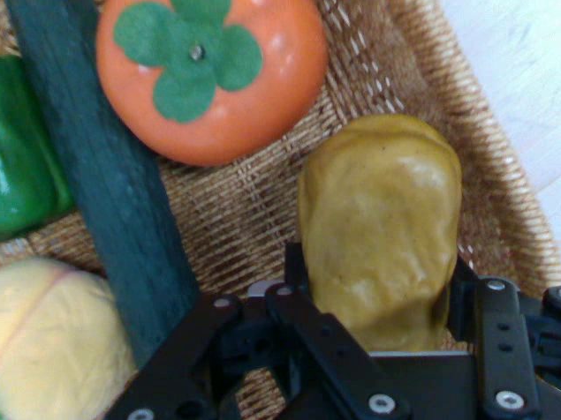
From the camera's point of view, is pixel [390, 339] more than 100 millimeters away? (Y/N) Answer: Y
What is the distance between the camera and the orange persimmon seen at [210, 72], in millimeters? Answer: 188 millimeters
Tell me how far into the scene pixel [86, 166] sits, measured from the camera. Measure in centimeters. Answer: 22.8 centimeters
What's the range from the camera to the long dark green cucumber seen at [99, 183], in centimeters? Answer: 22.7 centimeters
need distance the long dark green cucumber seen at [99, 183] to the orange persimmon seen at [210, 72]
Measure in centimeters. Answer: 7.5 centimeters
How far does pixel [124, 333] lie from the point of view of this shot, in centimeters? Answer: 23.5 centimeters
